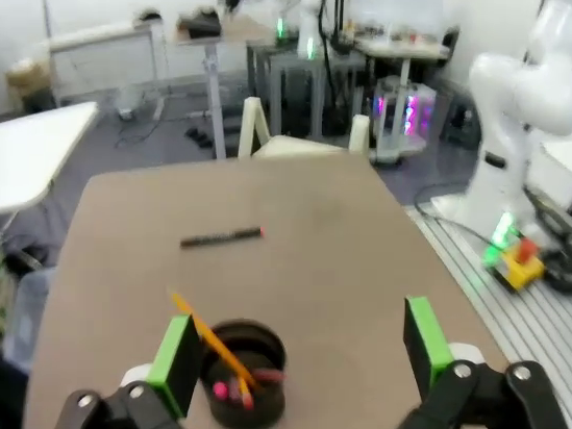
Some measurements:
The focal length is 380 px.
<question>Which is farther from the spot the photo was taken from, the pen holder located at (268, 350) or the marker located at (222, 238)? Answer in a sentence.</question>
<answer>The marker lies farther out.</answer>
<question>Which is farther from the spot the photo was taken from, pixel (278, 31) or pixel (114, 54)? Answer in a sentence.</question>
<answer>Pixel (114, 54) lies farther out.</answer>
<question>Which is farther from the spot the photo was taken from, pixel (70, 172) or pixel (257, 18)? Answer in a sentence.</question>
<answer>Pixel (257, 18) lies farther out.</answer>
<question>Which is farther from the spot the photo was taken from, pixel (107, 140) or pixel (560, 33)? Answer in a sentence.</question>
<answer>Pixel (107, 140) lies farther out.</answer>
<question>Depth to pixel (106, 168), please. In m, please. Tell me briefly.</question>
<answer>Somewhere near 2.70 m.</answer>
<question>How far is it from the pen holder located at (268, 350) over to the marker located at (222, 238) (m)? Answer in a sentence.</question>
<answer>That's roughly 0.27 m.</answer>
<question>What is the direct line distance between pixel (257, 18) and pixel (278, 31) (m)? Tell me briefly.</question>
<answer>approx 0.78 m</answer>
